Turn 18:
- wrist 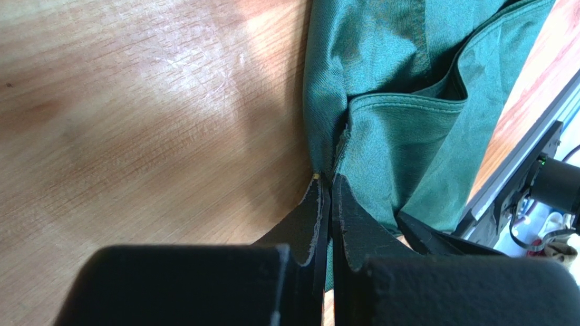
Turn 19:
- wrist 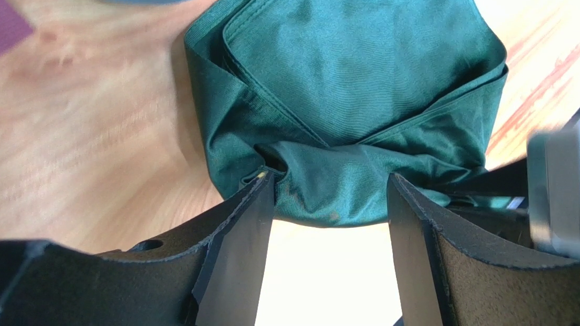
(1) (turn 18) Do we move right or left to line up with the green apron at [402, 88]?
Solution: Right
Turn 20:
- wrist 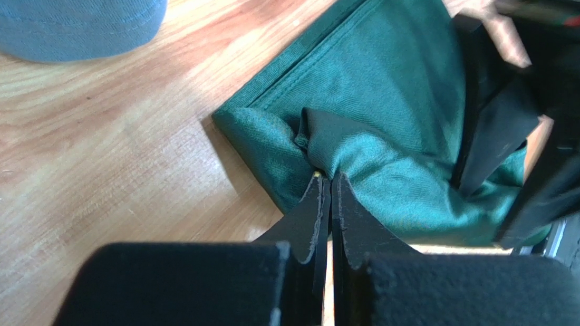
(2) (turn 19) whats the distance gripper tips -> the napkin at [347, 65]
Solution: 0.102 m
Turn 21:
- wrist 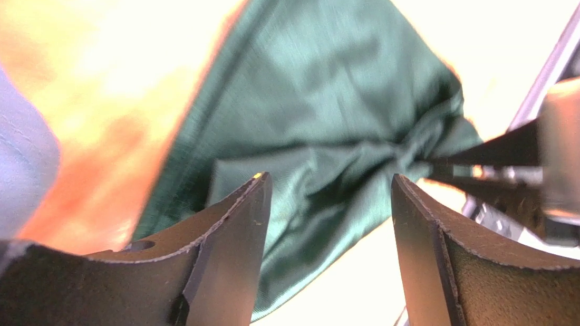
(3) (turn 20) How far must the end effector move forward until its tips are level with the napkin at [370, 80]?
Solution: 0.087 m
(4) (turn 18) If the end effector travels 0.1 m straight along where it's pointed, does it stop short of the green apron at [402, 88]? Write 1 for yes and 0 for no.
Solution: 0
